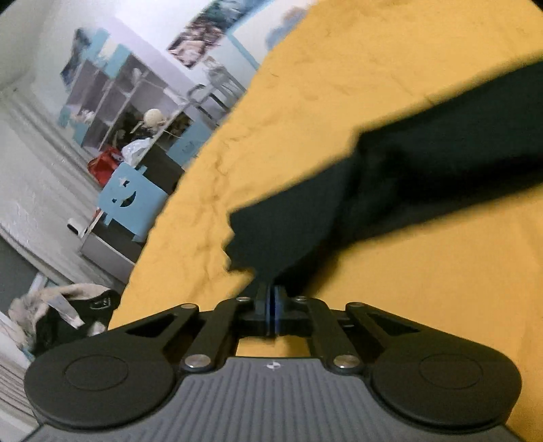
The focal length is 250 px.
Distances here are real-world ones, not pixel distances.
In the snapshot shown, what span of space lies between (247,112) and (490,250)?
612 millimetres

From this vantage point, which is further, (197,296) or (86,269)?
(86,269)

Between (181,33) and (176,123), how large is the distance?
76.2cm

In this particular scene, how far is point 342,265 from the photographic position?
0.191 m

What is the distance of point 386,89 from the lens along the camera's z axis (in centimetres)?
32.0

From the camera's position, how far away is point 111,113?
5.933 feet

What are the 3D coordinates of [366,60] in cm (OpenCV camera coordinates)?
(21.2, -37.6, 45.6)

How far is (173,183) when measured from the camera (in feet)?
6.195

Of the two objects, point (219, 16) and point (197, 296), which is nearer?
point (197, 296)

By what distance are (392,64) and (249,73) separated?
5.336 ft

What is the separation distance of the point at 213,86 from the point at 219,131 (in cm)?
104.5

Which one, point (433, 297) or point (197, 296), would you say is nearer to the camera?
point (433, 297)

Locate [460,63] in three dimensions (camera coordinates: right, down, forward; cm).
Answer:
(27.5, -23.7, 23.3)

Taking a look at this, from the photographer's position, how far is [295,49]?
0.865 metres

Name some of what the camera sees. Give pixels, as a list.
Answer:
- black pants (389,179)

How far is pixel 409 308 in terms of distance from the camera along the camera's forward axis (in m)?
0.132

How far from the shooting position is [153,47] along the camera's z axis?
4.958 ft

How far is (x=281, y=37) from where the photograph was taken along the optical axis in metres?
1.072
